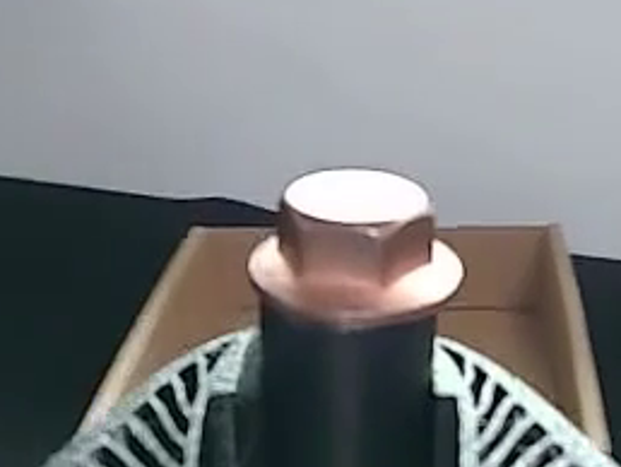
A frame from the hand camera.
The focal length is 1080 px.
Q1. Say the depth of the cardboard box @ (523, 275). Give it in m.
A1. 0.443

Q2. I want to know how far the copper bolt @ (355, 244) is from the camera. Give it in m.
A2. 0.118

Q3. Which is the far one, point (598, 215) or the black sleeve @ (330, 453)?
A3. point (598, 215)

Q4. Does point (588, 210) fall at a range of less than 0.3 m from the camera? Return a boolean.
A4. false

